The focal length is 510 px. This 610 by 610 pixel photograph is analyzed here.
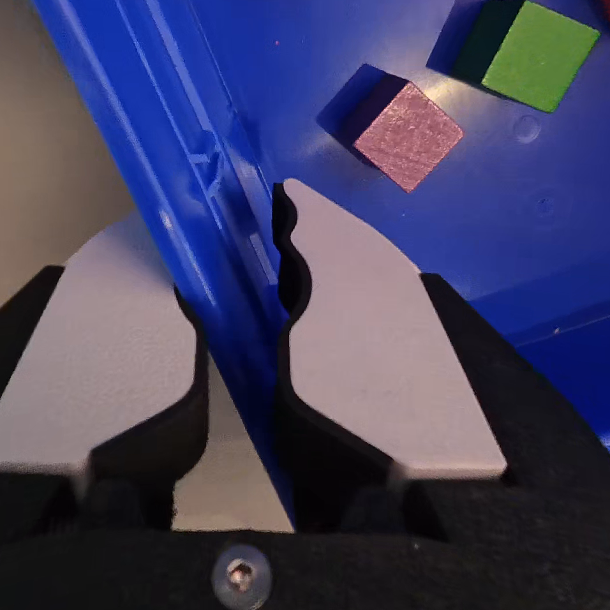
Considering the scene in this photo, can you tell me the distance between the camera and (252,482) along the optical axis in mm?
248

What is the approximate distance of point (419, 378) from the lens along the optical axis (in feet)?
0.264

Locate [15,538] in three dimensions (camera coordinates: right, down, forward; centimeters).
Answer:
(-3.2, 2.4, 5.7)

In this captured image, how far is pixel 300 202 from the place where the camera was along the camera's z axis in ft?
0.371

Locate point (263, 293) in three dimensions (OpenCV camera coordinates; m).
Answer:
(-0.011, -0.004, 0.128)

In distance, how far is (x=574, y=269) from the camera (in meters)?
0.207

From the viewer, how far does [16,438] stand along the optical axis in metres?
0.065

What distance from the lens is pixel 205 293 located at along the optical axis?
92mm

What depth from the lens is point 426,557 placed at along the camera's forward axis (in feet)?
0.191

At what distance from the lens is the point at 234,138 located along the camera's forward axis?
5.73 inches

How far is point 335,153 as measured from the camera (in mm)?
173
